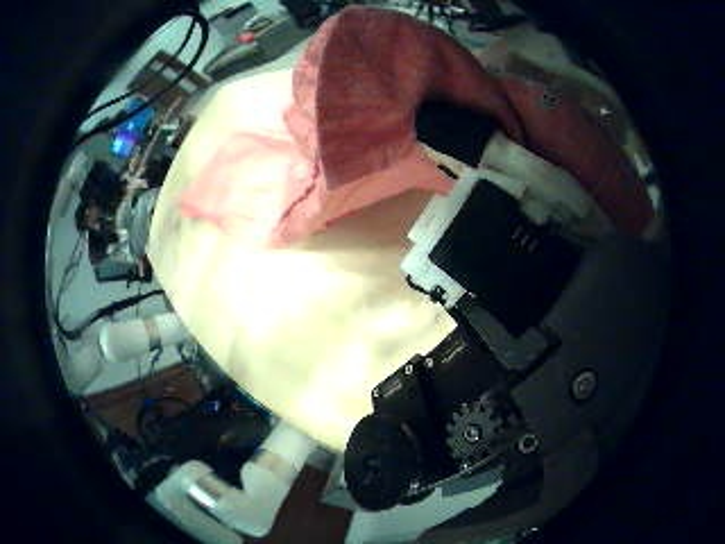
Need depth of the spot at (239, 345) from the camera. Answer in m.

0.286 m

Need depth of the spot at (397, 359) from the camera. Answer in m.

0.233 m

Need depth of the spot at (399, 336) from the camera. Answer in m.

0.233 m

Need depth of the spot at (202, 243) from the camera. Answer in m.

0.306 m

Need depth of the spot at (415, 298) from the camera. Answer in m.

0.230 m

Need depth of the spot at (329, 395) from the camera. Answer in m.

0.252 m

